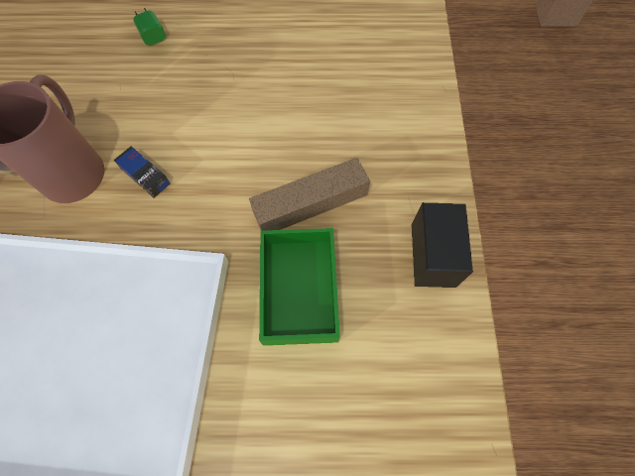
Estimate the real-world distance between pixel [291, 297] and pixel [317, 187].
11.3 centimetres
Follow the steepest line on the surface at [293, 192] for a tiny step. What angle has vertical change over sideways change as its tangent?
0 deg
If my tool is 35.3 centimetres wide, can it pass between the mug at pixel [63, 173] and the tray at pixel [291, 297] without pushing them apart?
No
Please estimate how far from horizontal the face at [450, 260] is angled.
0 deg
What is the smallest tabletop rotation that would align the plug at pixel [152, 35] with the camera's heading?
29 deg
